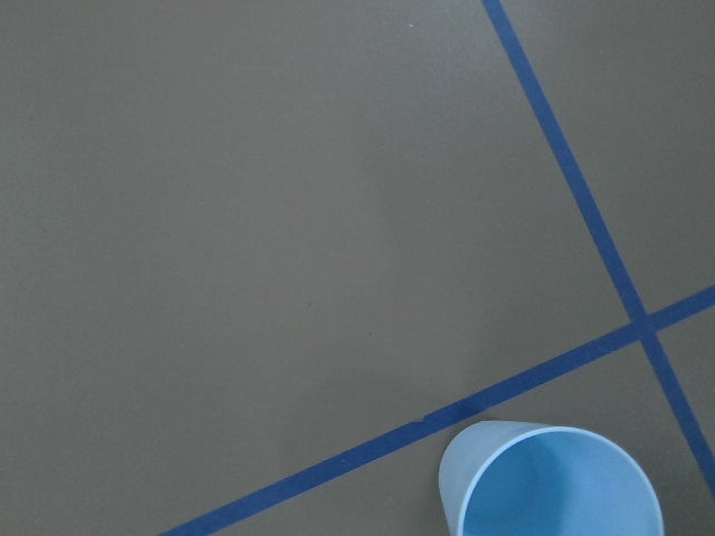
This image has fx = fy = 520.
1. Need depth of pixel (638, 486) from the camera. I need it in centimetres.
Maybe 20.2 centimetres.
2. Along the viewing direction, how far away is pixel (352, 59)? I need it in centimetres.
Estimated at 29.6 centimetres.
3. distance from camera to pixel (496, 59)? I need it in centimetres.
About 30.1 centimetres.
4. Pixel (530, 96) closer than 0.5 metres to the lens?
Yes.
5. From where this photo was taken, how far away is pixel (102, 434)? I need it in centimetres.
Around 26.5 centimetres.
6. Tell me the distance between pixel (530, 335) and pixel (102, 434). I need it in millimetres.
Estimated: 231 millimetres.
